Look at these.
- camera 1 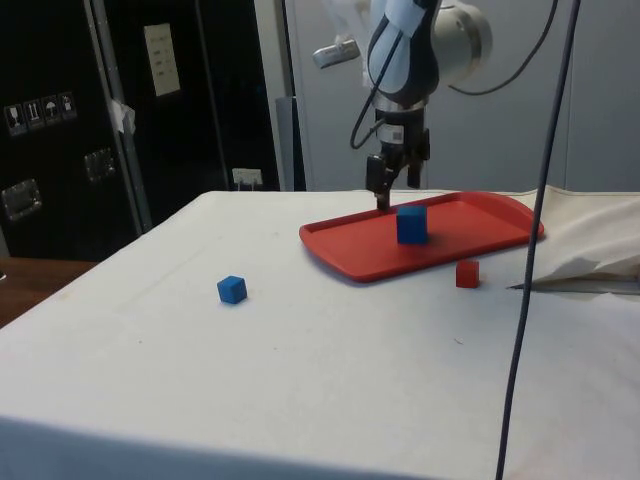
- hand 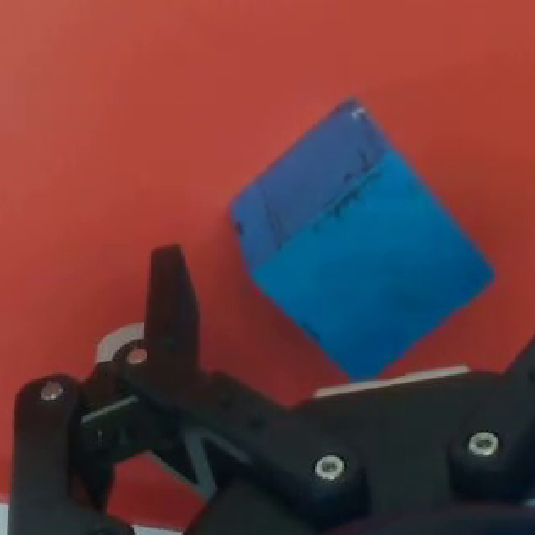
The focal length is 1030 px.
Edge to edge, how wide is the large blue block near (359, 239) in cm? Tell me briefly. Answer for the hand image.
Roughly 4.9 cm.
